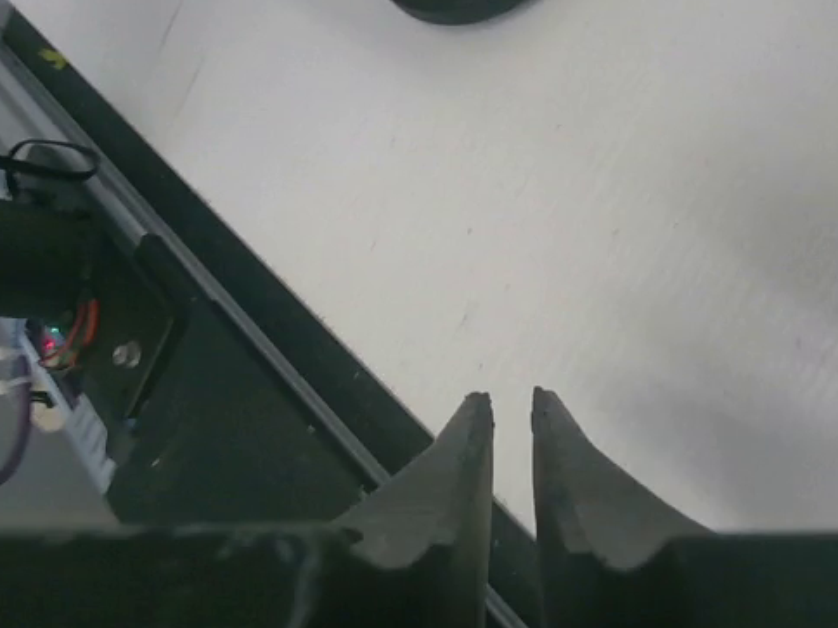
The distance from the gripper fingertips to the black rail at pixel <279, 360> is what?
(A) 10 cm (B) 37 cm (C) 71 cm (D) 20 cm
(D)
